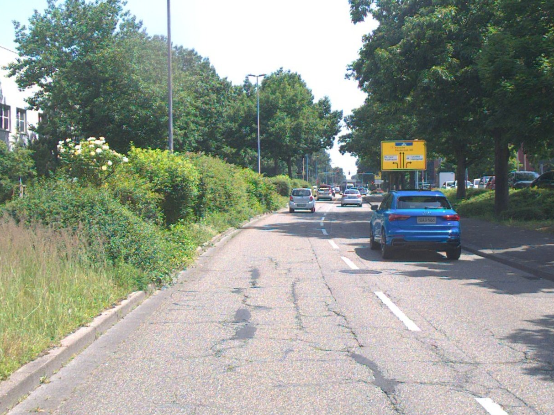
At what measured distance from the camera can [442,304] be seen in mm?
10068

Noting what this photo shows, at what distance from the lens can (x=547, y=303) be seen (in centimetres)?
1029

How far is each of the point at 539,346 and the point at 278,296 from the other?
423cm

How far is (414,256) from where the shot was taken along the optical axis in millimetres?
17358

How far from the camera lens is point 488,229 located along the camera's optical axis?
24790 millimetres

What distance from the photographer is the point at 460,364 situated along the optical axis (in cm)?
658

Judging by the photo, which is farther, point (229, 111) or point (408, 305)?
point (229, 111)

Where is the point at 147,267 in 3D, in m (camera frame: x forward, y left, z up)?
(11.15, 1.94, -0.87)

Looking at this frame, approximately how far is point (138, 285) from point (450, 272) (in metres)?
6.45

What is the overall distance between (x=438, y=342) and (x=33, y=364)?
396 centimetres

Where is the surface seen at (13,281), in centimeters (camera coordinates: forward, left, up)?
(744, 263, -70)

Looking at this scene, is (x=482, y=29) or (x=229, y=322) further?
(x=482, y=29)

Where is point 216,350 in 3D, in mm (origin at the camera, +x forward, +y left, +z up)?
(7060, 577, -1296)

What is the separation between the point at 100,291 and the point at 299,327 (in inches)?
93.2

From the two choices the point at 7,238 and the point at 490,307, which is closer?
the point at 7,238

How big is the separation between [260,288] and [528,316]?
4151 millimetres

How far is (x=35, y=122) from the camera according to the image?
6595cm

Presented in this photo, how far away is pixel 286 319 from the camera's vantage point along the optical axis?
29.0ft

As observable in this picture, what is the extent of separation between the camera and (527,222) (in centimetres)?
2637

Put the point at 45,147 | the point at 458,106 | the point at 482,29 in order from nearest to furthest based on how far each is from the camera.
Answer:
the point at 482,29, the point at 458,106, the point at 45,147

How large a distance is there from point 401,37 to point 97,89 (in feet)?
109

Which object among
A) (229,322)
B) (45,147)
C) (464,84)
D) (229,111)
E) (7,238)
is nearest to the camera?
(7,238)

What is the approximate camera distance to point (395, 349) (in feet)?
23.4
